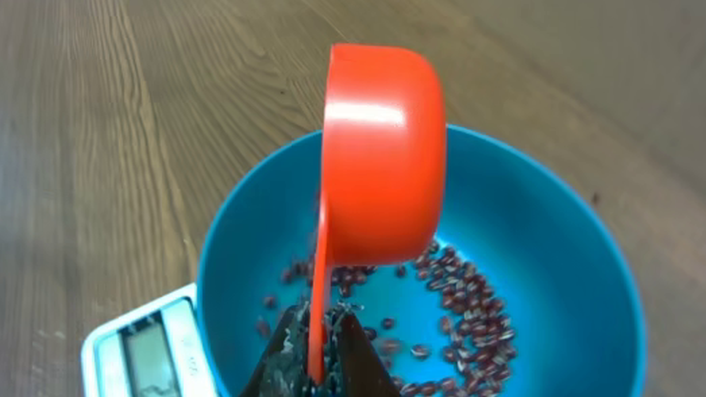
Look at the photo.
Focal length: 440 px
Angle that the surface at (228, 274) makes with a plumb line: 15°
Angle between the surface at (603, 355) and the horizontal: 81°
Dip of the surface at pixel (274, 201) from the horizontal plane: 76°
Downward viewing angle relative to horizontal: 50°
